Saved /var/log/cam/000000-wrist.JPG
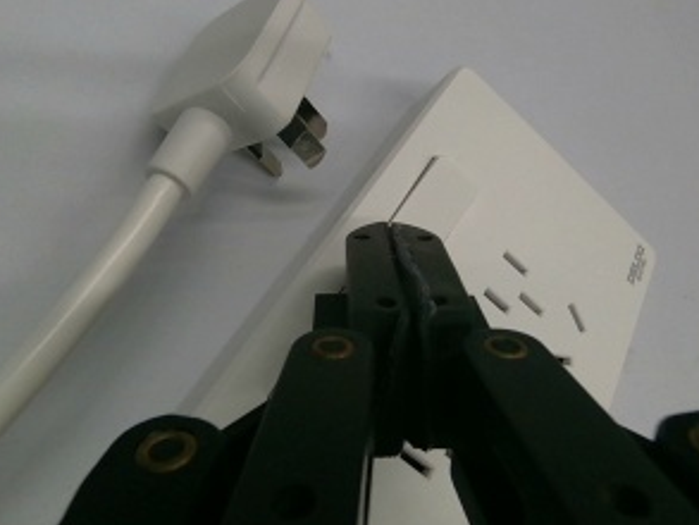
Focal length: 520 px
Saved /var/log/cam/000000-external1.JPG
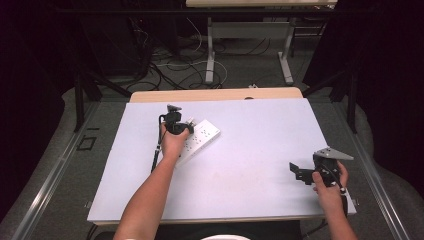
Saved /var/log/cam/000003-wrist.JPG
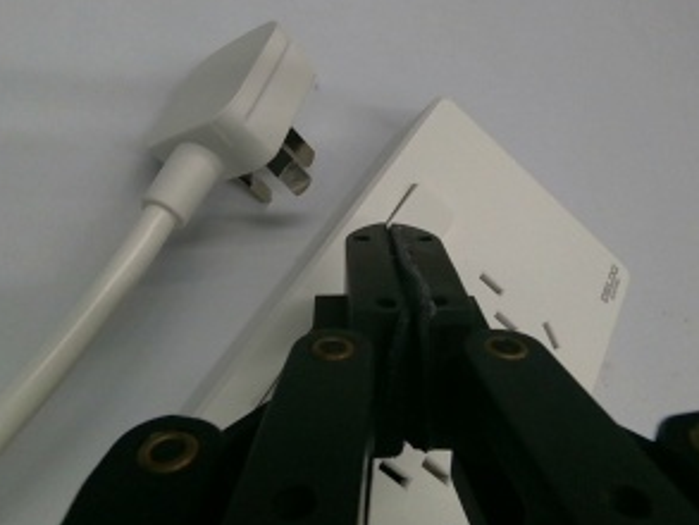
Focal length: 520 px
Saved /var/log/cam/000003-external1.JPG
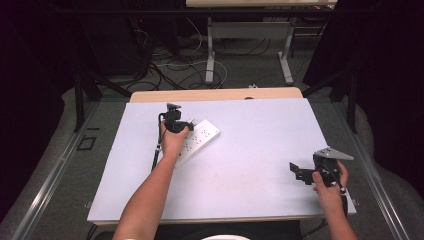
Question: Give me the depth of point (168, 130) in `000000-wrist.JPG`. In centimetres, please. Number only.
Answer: 11.8

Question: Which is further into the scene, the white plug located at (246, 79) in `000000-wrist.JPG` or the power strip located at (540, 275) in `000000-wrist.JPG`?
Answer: power strip

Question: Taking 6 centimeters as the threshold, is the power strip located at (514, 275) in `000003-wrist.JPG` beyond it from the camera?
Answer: yes

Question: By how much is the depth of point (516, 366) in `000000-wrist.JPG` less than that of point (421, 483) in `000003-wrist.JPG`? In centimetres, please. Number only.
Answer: 4.4

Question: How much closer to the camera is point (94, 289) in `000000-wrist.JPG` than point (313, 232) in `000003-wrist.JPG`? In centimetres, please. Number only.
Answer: 6.0

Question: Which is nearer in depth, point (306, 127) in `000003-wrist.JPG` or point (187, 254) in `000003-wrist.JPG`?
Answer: point (187, 254) in `000003-wrist.JPG`

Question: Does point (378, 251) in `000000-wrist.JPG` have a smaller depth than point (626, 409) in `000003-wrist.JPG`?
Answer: yes

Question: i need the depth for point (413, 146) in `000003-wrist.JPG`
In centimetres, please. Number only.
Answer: 14.2

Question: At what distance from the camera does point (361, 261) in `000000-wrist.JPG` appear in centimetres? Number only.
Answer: 9.0

